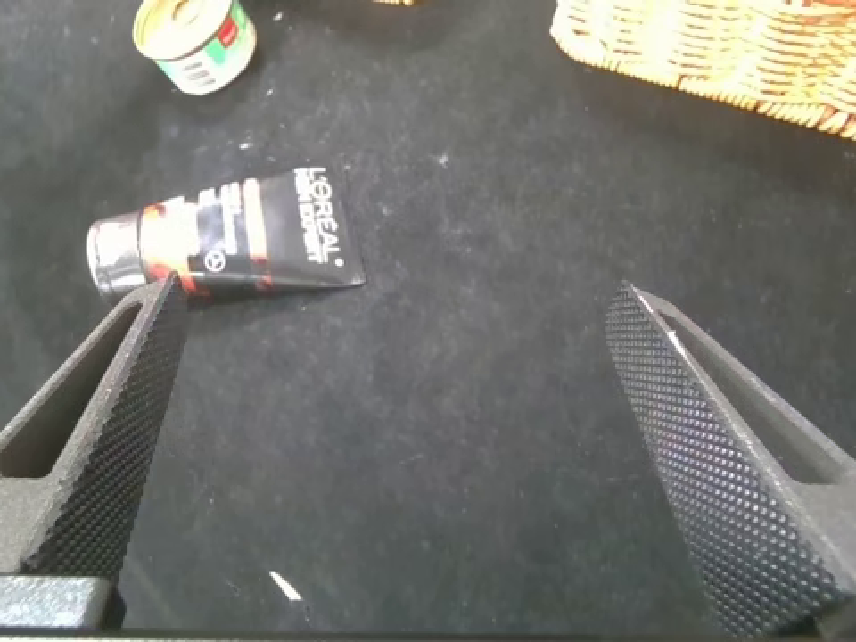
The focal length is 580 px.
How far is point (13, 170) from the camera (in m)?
0.405
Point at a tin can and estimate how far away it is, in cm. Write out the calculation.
Position in the image: (197, 34)
Edge pixels: (138, 47), (255, 47)
Span in pixels = 255 - 138 = 117 px
True span ≈ 6.8 cm
Distance = focal length * true span / span in pixels = 580 * 6.8 / 117 = 33.7 cm
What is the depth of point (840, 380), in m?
0.201
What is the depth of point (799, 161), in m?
0.226
